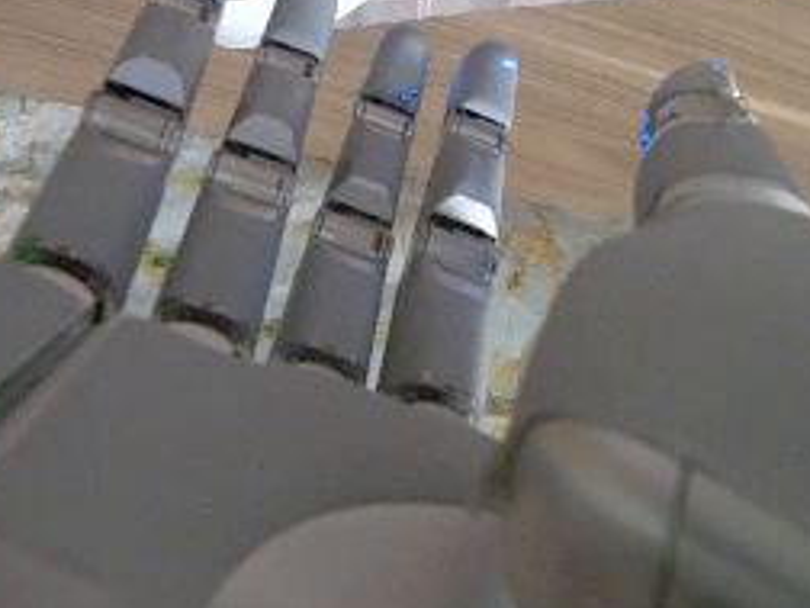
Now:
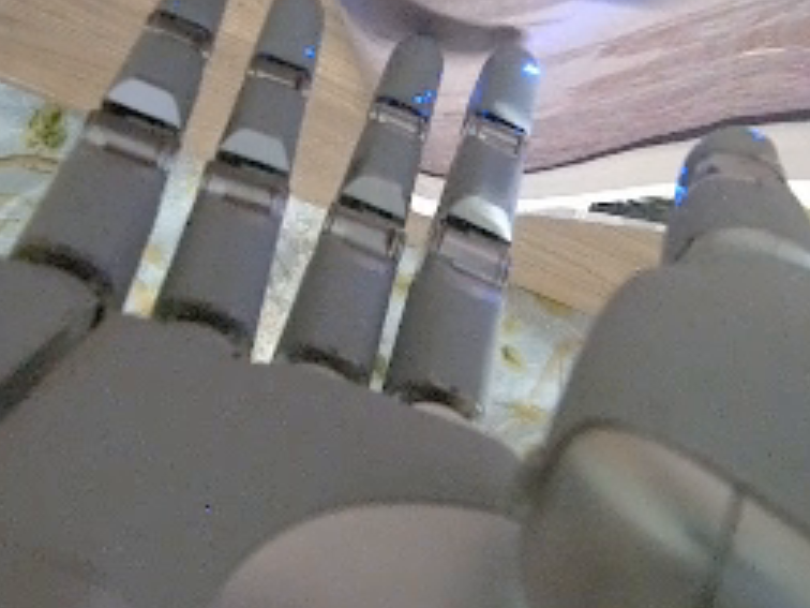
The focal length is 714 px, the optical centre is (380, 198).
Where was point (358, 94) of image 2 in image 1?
out of view
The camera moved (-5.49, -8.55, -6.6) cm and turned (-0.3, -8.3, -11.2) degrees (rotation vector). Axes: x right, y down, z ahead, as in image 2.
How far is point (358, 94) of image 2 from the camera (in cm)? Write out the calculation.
Match in image 1: out of view, so can't triangulate
Depth by eye ~ 36.3 cm
